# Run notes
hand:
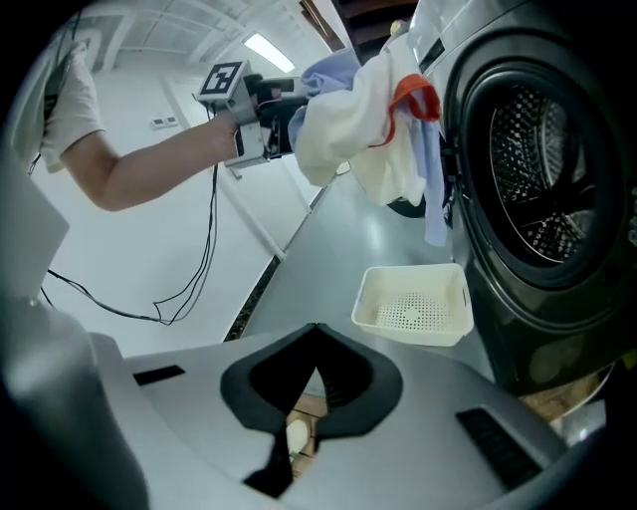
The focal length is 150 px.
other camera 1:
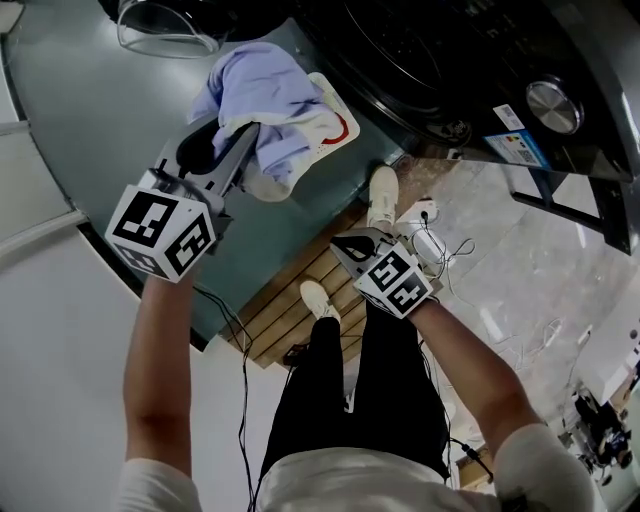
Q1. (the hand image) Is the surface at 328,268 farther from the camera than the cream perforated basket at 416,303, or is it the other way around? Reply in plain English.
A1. Between the cream perforated basket at 416,303 and the surface at 328,268, the one that lies farther from the camera is the surface at 328,268.

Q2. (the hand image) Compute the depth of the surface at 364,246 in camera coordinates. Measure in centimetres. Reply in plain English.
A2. The camera sees the surface at 364,246 at a depth of 100.7 cm.

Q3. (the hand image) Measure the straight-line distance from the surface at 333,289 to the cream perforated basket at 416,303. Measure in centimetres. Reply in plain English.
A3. The distance of the surface at 333,289 from the cream perforated basket at 416,303 is about 43.5 cm.

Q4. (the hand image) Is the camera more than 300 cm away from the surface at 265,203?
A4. no

